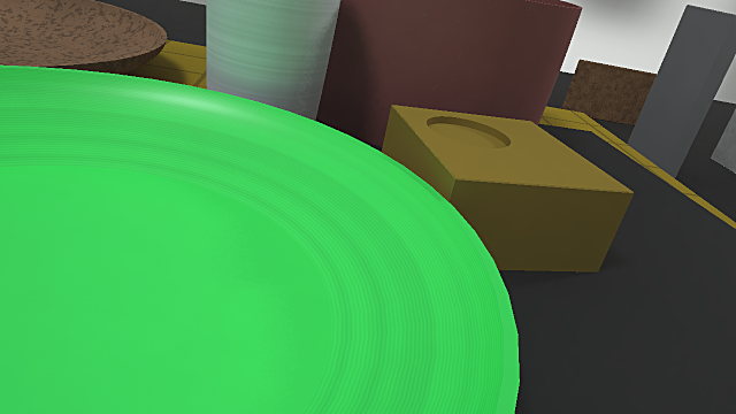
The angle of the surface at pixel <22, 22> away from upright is 66 degrees.
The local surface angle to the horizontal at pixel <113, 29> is 34 degrees.
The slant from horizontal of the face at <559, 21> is 90 degrees.
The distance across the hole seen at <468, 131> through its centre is 3.9 centimeters.
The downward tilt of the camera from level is 26 degrees.
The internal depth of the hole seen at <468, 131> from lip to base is 0.4 centimeters.
